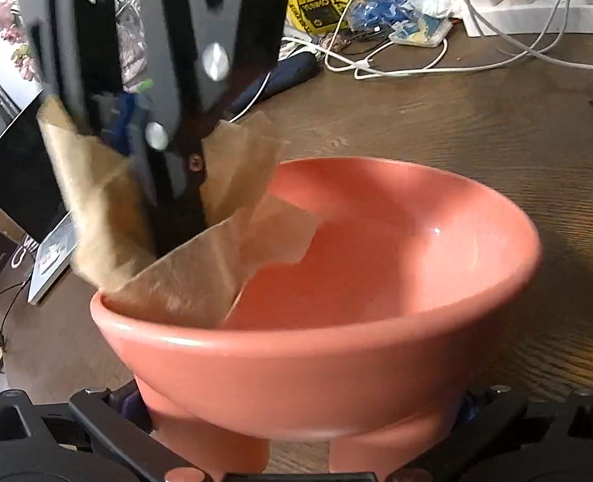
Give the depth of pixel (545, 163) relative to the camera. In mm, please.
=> 206 mm
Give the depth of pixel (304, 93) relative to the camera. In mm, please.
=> 454 mm
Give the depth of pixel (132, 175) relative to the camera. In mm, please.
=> 117 mm
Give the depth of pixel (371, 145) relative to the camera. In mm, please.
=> 311 mm
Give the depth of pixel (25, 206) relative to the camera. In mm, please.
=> 635 mm
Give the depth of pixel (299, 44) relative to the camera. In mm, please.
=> 570 mm
